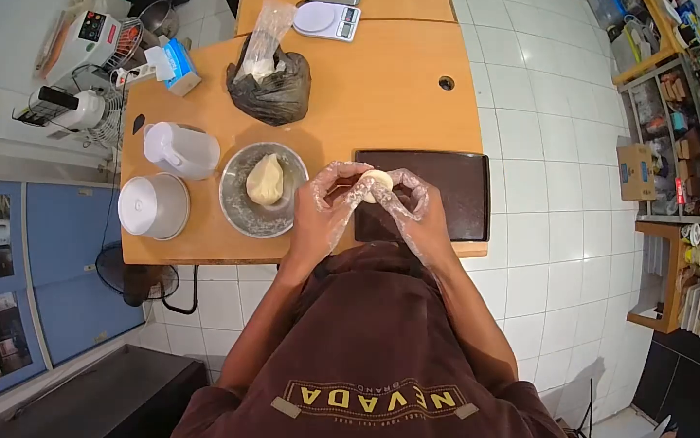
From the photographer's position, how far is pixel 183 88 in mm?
766

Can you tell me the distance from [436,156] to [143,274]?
1.51 m

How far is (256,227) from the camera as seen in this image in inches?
30.08

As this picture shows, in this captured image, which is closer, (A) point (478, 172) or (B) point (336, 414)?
(B) point (336, 414)

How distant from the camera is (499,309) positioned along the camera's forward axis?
1454mm

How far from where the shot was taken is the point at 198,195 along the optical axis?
0.81 meters

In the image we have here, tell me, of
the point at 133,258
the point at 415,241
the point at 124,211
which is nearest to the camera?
the point at 415,241

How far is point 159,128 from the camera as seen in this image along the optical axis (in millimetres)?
615

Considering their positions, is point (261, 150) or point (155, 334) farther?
point (155, 334)

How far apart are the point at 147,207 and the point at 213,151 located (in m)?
0.24

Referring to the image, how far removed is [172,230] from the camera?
0.81m

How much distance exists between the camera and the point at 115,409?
0.82m

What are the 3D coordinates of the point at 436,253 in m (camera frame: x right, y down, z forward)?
(0.105, 0.041, 0.353)

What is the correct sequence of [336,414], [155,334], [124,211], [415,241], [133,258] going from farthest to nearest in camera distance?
[155,334], [133,258], [124,211], [415,241], [336,414]

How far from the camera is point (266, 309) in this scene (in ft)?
1.20

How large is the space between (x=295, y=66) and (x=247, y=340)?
64.3cm

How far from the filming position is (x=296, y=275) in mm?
355

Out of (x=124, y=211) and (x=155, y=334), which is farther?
(x=155, y=334)

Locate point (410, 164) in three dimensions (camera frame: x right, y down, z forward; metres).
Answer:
(0.168, -0.152, 0.806)

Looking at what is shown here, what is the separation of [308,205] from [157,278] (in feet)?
4.94

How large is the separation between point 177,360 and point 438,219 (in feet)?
5.99

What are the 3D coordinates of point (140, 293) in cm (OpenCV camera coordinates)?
(-112.4, 38.8, 128.6)

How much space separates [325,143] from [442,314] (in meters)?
0.57
